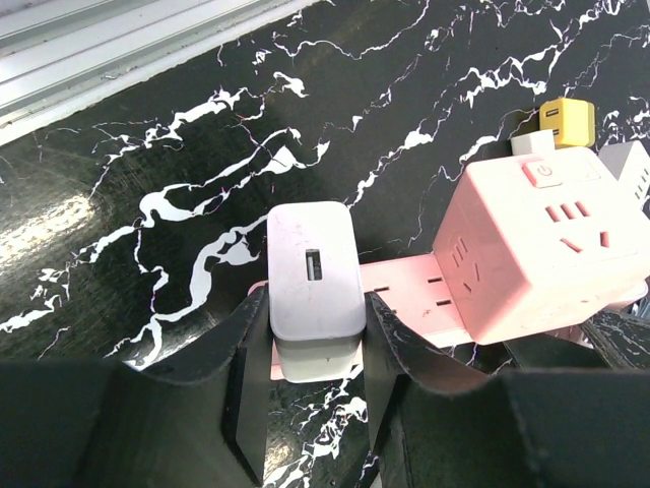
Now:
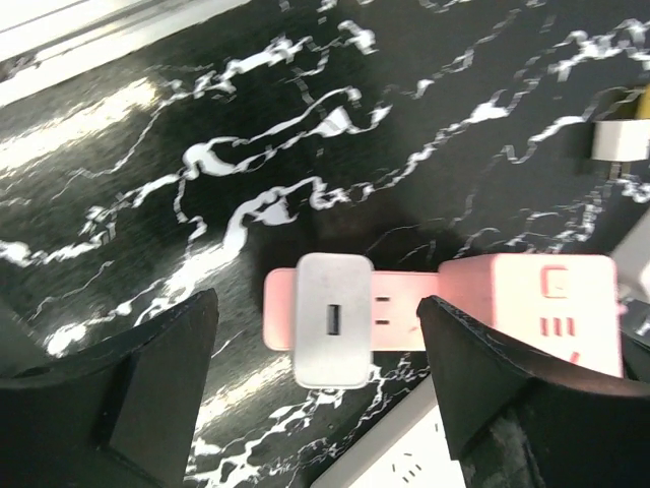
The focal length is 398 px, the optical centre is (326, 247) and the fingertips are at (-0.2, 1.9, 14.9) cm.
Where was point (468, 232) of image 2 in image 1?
[425, 250]
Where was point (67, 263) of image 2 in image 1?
[17, 334]
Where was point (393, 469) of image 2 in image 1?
out of view
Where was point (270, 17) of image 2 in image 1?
[207, 73]
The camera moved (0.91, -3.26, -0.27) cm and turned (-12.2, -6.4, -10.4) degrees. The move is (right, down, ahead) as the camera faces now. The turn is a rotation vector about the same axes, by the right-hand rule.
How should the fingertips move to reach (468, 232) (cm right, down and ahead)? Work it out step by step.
Match in image 1: (425, 250)
Lens distortion: small
Without the rotation = (425, 250) rotated by (12.2, 6.4, 10.4) degrees = (481, 186)
Parallax in y = 186 - 232 = -46 px
Pixels from centre = 186 - 247 = -61 px
Depth = (focal length × move down - pixels from centre × move ahead) / parallax = (398 × (-3.26) - (-61) × (-0.27)) / (-46) = (-1297.48 - 16.47) / (-46) = -1313.95 / (-46) = 28.6 cm
Right of the camera = (x - centre x) × depth / focal length = (468 - 326) × 28.6 / 398 = 10.2 cm
Down from the camera = (y - centre y) × depth / focal length = (232 - 247) × 28.6 / 398 = -1.1 cm
Offset = (right, down, depth) - fingertips = (10.2, -1.1, 28.6) - (-0.2, 1.9, 14.9) = (10.4, -3.0, 13.7) cm
Between the fingers? no
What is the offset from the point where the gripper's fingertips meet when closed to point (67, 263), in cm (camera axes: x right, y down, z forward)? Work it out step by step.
Match in image 1: (17, 334)
Lens distortion: small
Without the rotation = (17, 334) rotated by (12.2, 6.4, 10.4) degrees = (83, 197)
Parallax in y = 197 - 263 = -66 px
Pixels from centre = 197 - 247 = -50 px
Depth = (focal length × move down - pixels from centre × move ahead) / parallax = (398 × (-3.26) - (-50) × (-0.27)) / (-66) = (-1297.48 - 13.5) / (-66) = -1310.98 / (-66) = 19.9 cm
Right of the camera ≈ -13.2 cm
Down from the camera ≈ 0.8 cm
Offset = (right, down, depth) - fingertips = (-13.2, 0.8, 19.9) - (-0.2, 1.9, 14.9) = (-13.0, -1.1, 5.0) cm
Between the fingers? no
